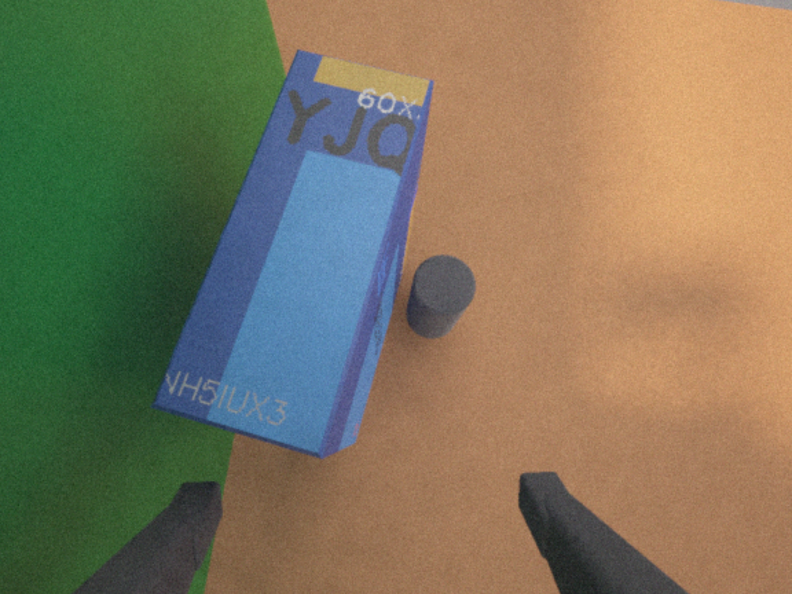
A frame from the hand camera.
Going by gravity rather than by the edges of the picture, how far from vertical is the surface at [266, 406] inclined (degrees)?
90
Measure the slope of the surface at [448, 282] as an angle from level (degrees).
0
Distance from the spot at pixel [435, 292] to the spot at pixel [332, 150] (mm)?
78
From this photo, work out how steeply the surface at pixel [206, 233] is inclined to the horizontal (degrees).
90
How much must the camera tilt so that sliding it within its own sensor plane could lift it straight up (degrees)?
74
